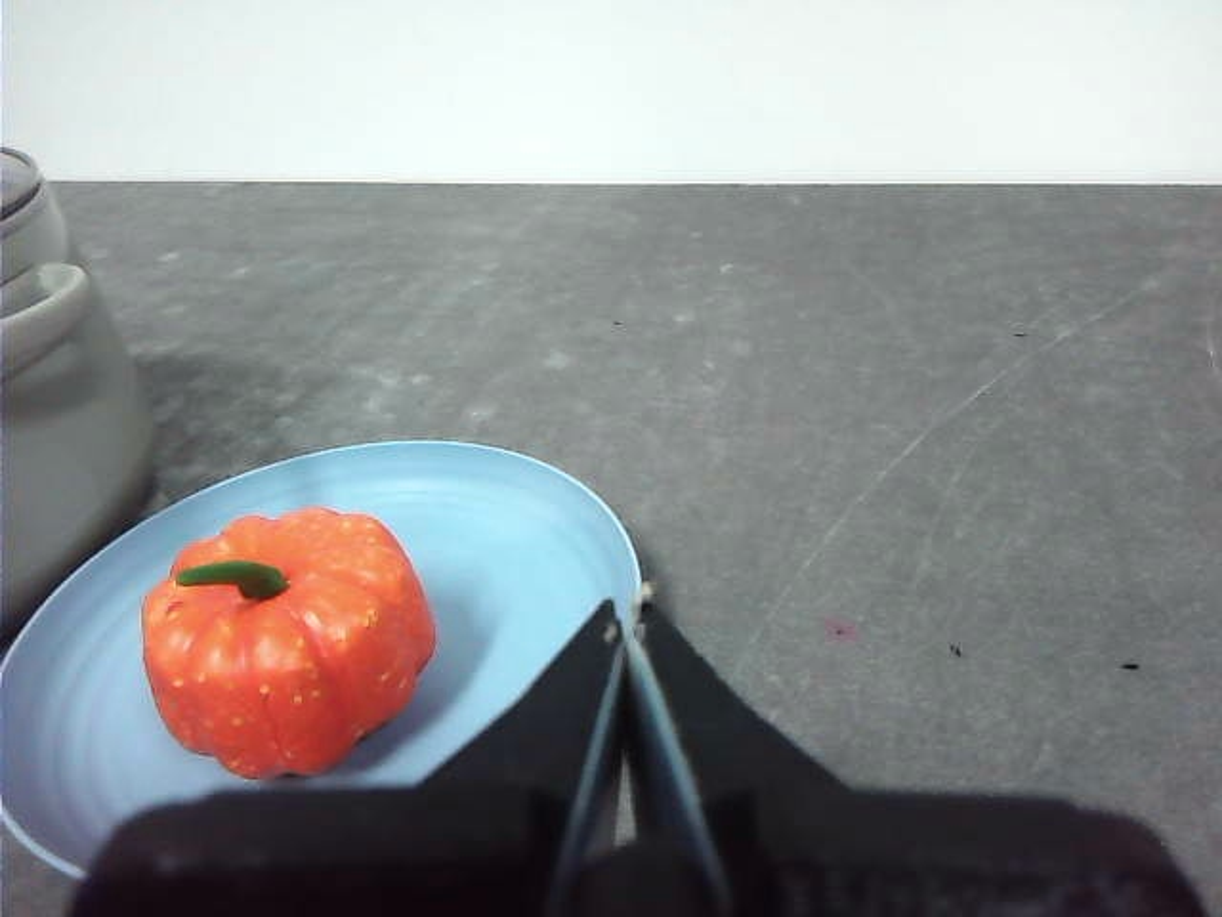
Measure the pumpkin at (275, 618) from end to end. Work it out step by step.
True size ≈ 8.1 cm
Edges: (228, 523), (345, 757)
Apparent size = sqrt((345 - 228)^2 + (757 - 523)^2) = 262 px
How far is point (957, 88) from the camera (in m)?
0.67
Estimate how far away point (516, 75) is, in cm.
73.6
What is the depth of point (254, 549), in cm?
25.7
